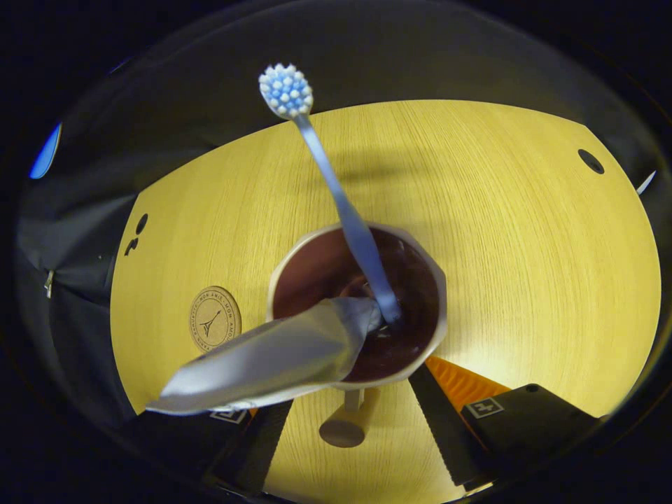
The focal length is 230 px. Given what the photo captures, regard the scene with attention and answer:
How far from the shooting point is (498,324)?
140mm

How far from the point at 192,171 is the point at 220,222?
0.209 meters

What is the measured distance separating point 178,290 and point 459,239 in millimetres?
342

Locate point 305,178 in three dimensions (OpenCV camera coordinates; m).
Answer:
(-0.036, -0.097, 0.247)

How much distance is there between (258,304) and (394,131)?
0.901ft

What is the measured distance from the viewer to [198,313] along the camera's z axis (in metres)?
0.226

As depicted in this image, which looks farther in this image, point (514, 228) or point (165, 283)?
point (165, 283)

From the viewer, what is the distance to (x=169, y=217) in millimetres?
320

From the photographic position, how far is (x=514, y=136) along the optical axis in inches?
7.46

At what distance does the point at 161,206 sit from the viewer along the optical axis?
34.8cm

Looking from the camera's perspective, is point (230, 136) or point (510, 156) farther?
point (230, 136)

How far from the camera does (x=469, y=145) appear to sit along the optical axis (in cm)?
20.3

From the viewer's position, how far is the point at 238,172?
29.3 cm

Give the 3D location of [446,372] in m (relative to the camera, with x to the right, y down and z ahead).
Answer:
(0.061, 0.077, 0.098)

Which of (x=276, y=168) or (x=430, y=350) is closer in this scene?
(x=430, y=350)

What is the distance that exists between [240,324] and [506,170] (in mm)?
343

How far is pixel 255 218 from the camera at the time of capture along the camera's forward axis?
9.73 inches
